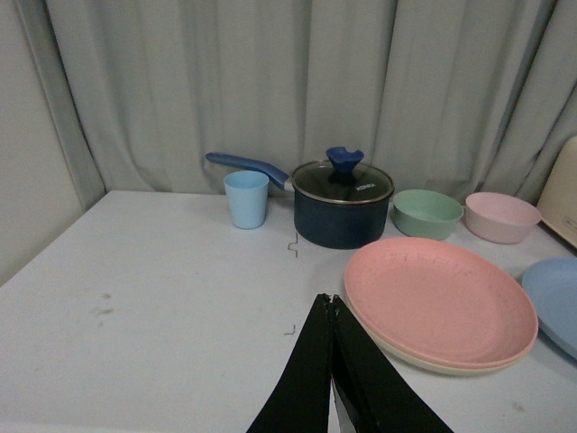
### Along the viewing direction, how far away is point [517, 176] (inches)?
26.3 in

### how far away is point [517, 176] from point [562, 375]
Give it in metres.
0.404 m

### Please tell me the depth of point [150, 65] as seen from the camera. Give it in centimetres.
57.6 cm

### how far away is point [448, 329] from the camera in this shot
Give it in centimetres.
42.4 cm

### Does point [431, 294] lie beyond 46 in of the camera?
No

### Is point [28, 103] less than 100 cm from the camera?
Yes

